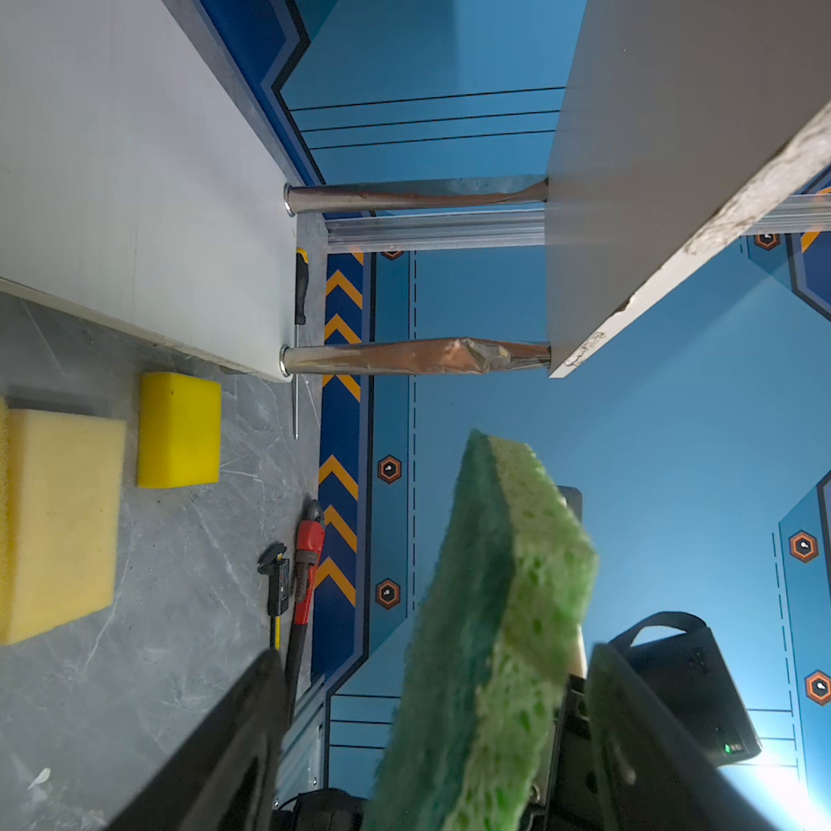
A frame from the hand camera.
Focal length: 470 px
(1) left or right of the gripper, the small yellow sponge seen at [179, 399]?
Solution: left
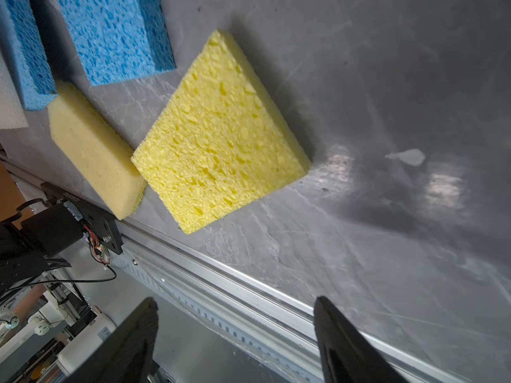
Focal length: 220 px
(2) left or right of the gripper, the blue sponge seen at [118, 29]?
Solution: left
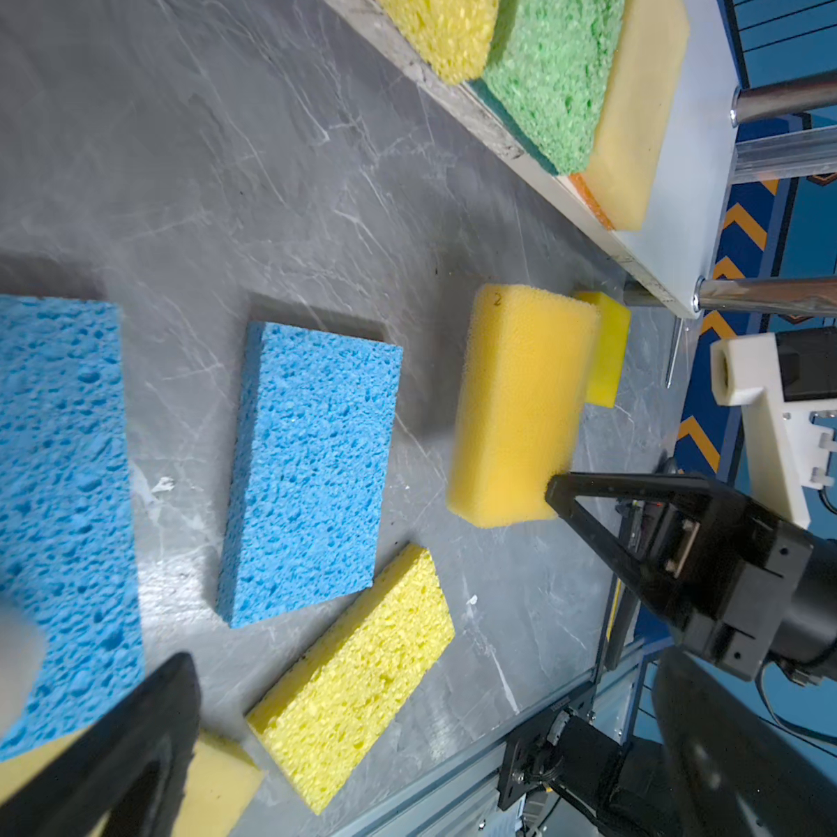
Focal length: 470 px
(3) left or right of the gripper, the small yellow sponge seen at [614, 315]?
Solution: right
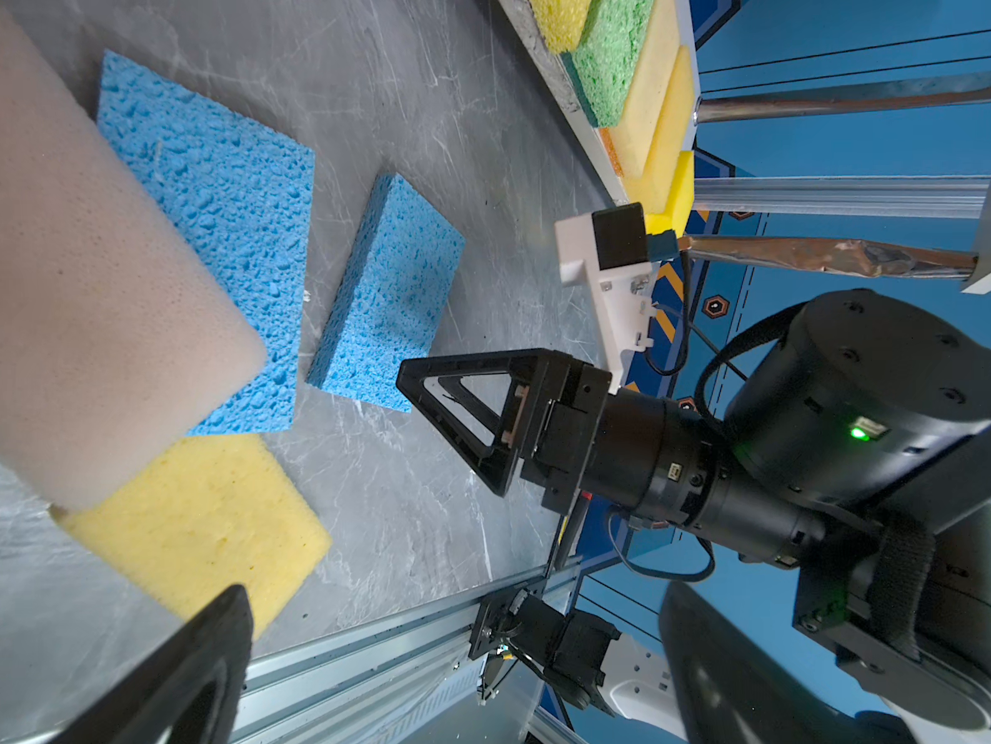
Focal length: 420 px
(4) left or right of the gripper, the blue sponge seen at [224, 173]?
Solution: left
